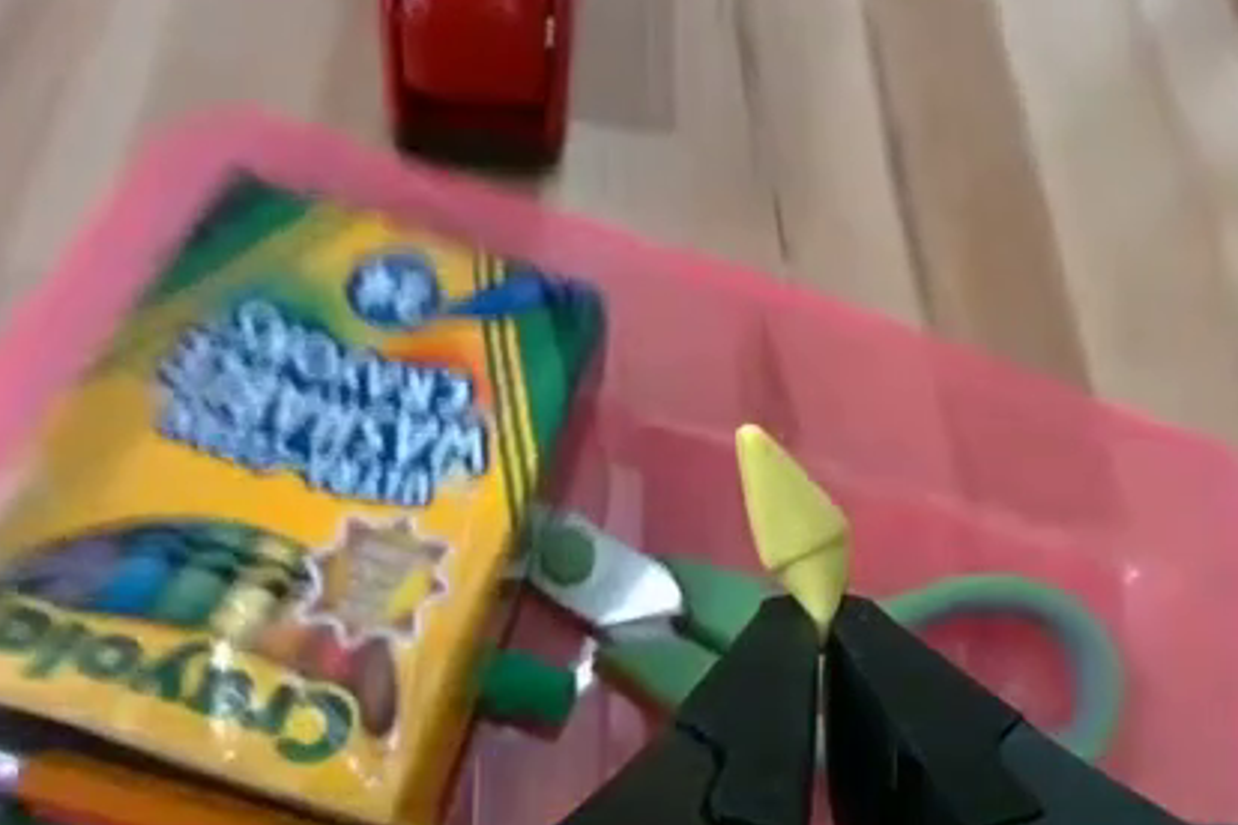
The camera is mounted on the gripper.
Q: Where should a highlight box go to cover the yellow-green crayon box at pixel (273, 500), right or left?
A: Left.
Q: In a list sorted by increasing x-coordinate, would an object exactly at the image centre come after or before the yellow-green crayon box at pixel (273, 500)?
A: After.
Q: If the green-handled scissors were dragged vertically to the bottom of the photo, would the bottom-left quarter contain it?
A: No.
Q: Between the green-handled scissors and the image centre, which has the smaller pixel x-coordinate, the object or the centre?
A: The centre.
